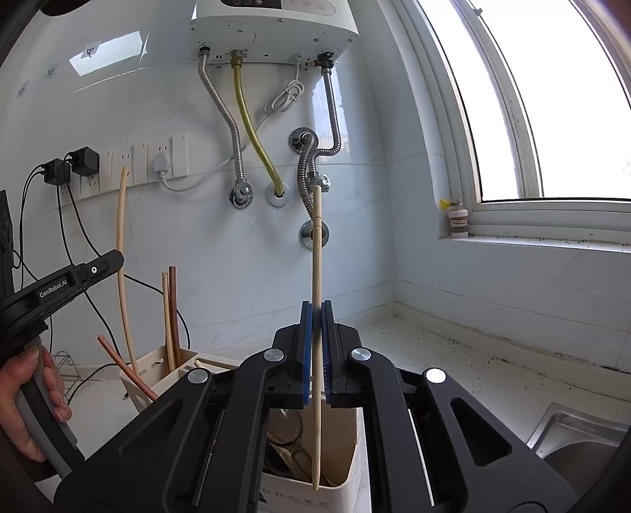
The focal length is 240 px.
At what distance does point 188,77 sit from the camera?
380mm

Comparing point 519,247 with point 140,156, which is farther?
point 140,156

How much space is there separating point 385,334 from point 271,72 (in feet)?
2.20

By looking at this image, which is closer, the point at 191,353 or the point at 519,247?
the point at 191,353

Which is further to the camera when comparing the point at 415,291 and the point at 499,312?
the point at 415,291

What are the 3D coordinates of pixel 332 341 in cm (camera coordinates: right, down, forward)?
(0.7, 3.5, 8.9)

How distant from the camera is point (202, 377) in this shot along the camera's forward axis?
0.06m

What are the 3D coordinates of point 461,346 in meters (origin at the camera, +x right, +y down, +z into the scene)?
(0.302, 0.198, 0.402)

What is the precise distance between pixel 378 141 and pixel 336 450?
62.6cm

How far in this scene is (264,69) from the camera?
440 mm

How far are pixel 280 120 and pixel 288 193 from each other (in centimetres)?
16.7

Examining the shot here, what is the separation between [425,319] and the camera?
1.693 ft

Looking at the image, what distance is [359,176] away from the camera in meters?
0.55

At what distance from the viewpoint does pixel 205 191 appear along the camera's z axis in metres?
0.43

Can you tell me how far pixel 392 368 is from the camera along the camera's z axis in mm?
70

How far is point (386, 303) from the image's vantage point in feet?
2.02

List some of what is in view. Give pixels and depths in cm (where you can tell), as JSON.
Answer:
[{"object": "water heater", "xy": [272, 28]}, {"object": "small jar", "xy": [457, 217], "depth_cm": 43.4}, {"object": "steel sink", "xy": [575, 434]}]

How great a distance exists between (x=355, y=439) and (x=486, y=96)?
2.055 feet
